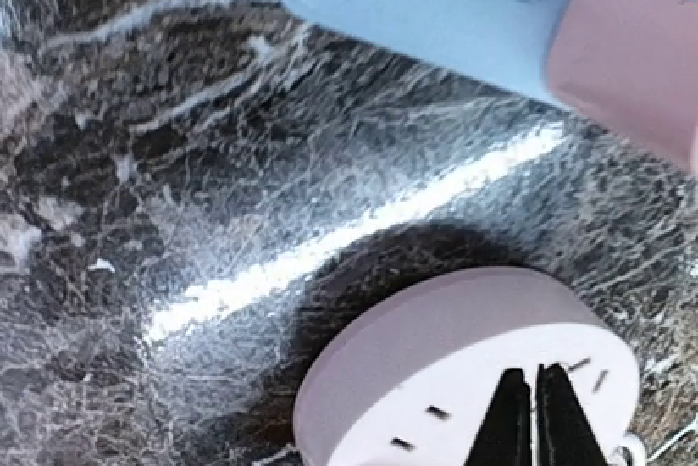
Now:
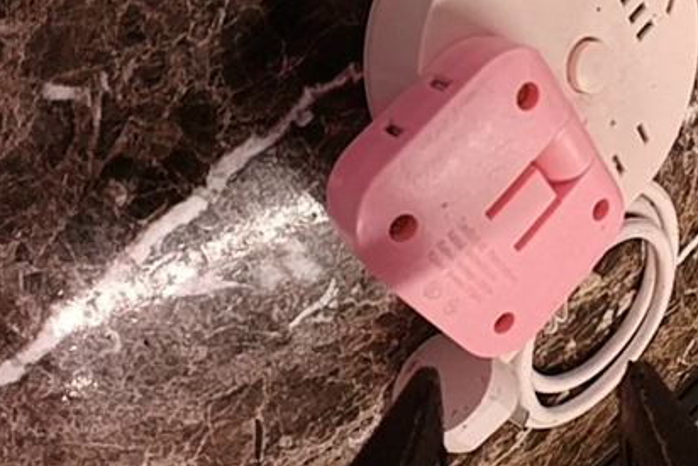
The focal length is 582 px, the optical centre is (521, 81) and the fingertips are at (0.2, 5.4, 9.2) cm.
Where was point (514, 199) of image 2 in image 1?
out of view
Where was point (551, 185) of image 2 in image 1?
out of view
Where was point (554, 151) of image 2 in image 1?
out of view
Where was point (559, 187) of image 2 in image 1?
out of view
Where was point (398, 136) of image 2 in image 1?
out of view
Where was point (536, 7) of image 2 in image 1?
[428, 458]
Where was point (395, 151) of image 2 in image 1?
out of view
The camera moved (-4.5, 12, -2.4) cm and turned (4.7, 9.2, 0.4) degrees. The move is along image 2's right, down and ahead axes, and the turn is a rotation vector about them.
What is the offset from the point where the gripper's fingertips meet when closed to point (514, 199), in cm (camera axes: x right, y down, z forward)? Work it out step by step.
Same point in image 1: out of view, so can't triangulate
Depth by eye ≈ 12.0 cm
Right of the camera = (x − centre x) × depth / focal length = (514 − 521) × 12.0 / 582 = -0.1 cm
Down from the camera = (y − centre y) × depth / focal length = (199 − 81) × 12.0 / 582 = 2.4 cm
From the fingertips = (right, down, depth) − fingertips = (-0.1, 2.4, 12.0) − (0.2, 5.4, 9.2) = (-0.3, -3.0, 2.8) cm
Would closing now pinch that exact spot? no
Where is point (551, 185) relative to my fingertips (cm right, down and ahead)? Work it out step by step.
Same point in image 1: out of view, so can't triangulate
Depth by eye ≈ 13.1 cm
Right of the camera = (x − centre x) × depth / focal length = (551 − 521) × 13.1 / 582 = 0.7 cm
Down from the camera = (y − centre y) × depth / focal length = (185 − 81) × 13.1 / 582 = 2.3 cm
From the fingertips = (right, down, depth) − fingertips = (0.7, 2.3, 13.1) − (0.2, 5.4, 9.2) = (0.5, -3.1, 3.9) cm
Would closing now pinch that exact spot? no
